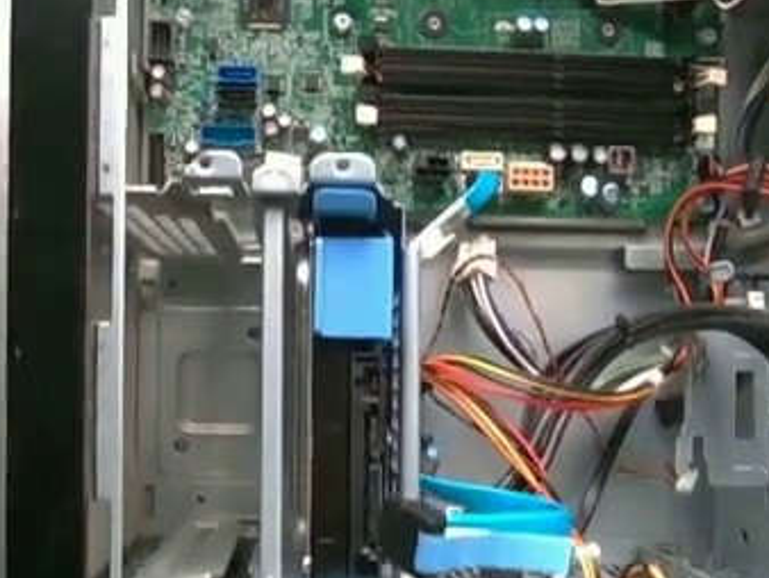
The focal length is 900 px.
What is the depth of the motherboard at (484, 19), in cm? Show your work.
Physical span ≈ 24.5 cm
Endpoints: (149, 19), (722, 19)
Span in pixels = 722 - 149 = 573 px
Depth = focal length · physical span / span in pixels = 900 · 24.5 / 573 = 38.5 cm
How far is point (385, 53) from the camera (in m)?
0.373
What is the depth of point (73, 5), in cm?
21.7
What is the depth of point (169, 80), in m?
0.369
